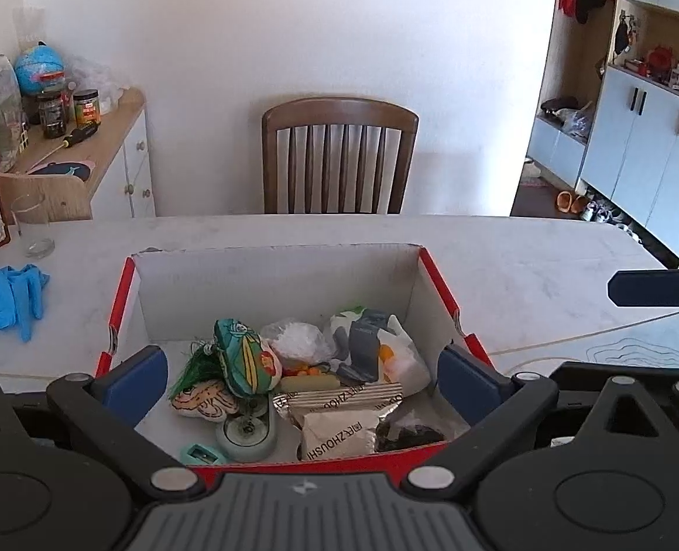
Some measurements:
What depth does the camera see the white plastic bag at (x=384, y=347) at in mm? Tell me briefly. Roughly 375 mm from the viewpoint.
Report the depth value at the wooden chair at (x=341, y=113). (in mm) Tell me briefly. Approximately 1171 mm.
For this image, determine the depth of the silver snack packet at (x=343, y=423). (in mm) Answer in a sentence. Its depth is about 309 mm.
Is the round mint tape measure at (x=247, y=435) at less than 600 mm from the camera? Yes
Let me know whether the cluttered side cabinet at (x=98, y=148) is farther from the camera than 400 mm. Yes
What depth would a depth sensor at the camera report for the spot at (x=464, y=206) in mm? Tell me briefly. About 1572 mm from the camera.
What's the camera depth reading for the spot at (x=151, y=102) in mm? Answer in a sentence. That's 1091 mm.
